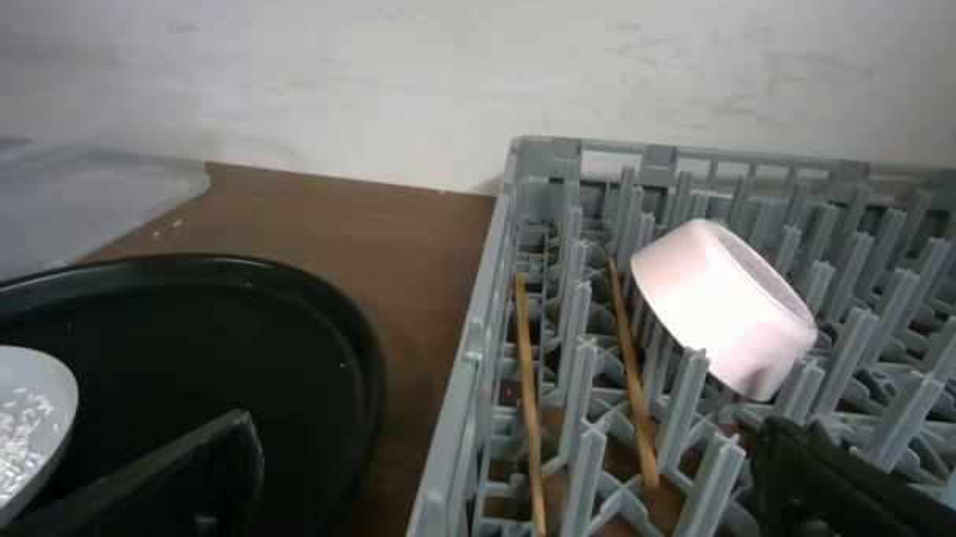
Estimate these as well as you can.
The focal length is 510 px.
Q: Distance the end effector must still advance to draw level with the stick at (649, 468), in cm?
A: 13.1 cm
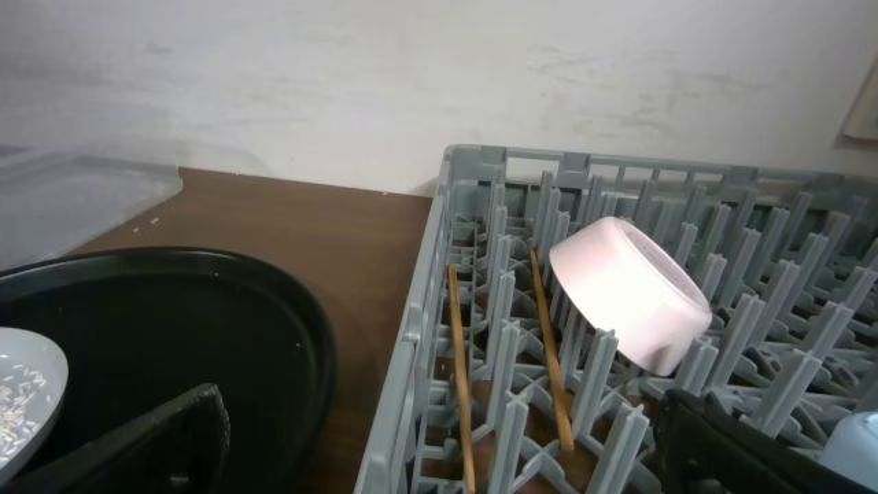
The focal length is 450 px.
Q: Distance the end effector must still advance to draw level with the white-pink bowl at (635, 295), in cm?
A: 16.8 cm
